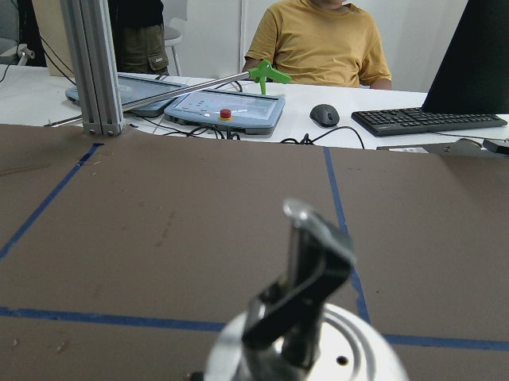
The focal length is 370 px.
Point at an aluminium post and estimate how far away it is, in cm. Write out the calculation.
Position in the image: (95, 72)
Opposite edges: (74, 70), (115, 64)
Size in pixels = √((115 - 74)² + (70 - 64)²) = 41 px
True size ≈ 6.5 cm
Depth = focal length · true size / size in pixels = 370 · 6.5 / 41 = 58.7 cm
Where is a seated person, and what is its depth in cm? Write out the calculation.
Position in the image: (322, 40)
Opposite edges: (253, 38), (382, 45)
Size in pixels = √((382 - 253)² + (45 - 38)²) = 129 px
True size ≈ 52.1 cm
Depth = focal length · true size / size in pixels = 370 · 52.1 / 129 = 149.4 cm
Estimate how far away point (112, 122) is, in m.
0.640
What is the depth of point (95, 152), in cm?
61.3
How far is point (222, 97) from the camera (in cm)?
107.3
